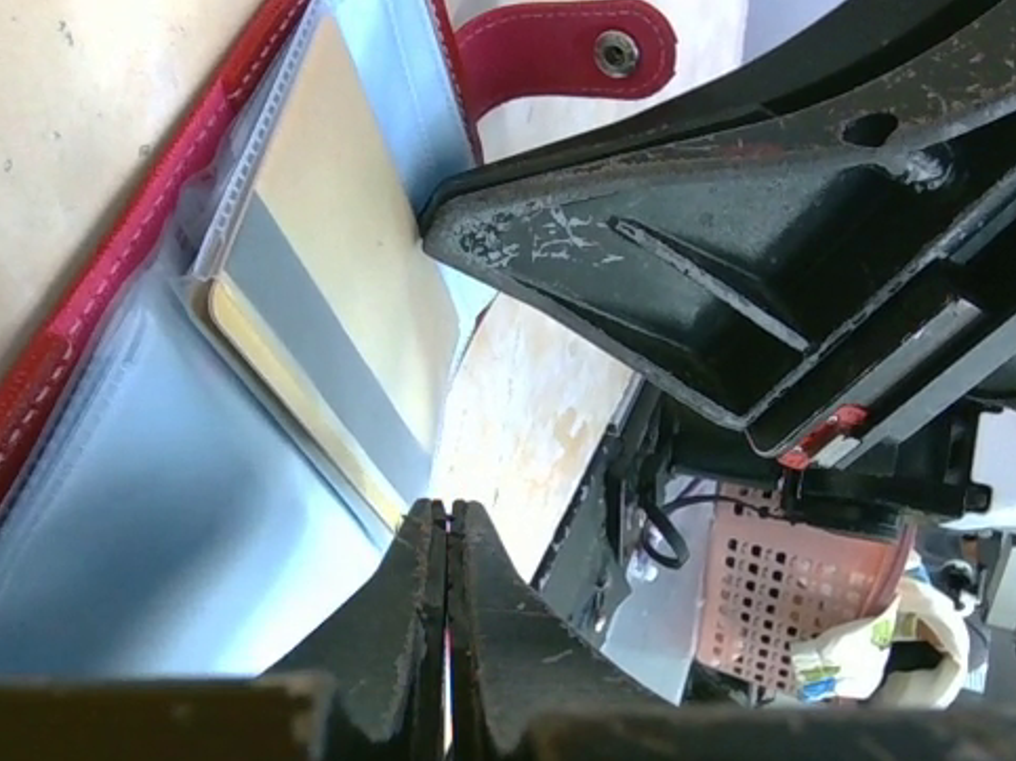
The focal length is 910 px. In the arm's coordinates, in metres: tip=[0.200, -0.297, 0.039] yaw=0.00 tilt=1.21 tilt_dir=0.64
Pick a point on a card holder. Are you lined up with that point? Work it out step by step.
Card holder: pixel (522, 51)
Where the gripper would land if lowered straight down: (312, 495)
Gap right in the picture ≈ 0.059 m
Gap up in the picture ≈ 0.078 m
Picture right, in the arm's axes = (cos(yaw), sin(yaw)) = (cos(0.00), sin(0.00)) = (1.000, 0.000)
Picture up, in the arm's axes = (-sin(yaw), cos(yaw)) = (0.000, 1.000)
Move = gap right × picture right + gap up × picture up = 0.059 × (1.000, 0.000) + 0.078 × (0.000, 1.000) = (0.059, 0.078) m
New position = tip + move = (0.200, -0.297) + (0.059, 0.078) = (0.259, -0.219) m
Distance to move = √(0.059² + 0.078²) = 0.098 m
Lined up (within 0.02 m)? 0.098 ≥ 0.02, so no
